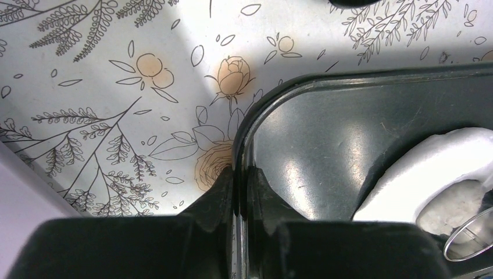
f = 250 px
How long is a straight line from the fingertips to the round dark chrome-rimmed cylinder at <470, 241>?
~9.3 inches
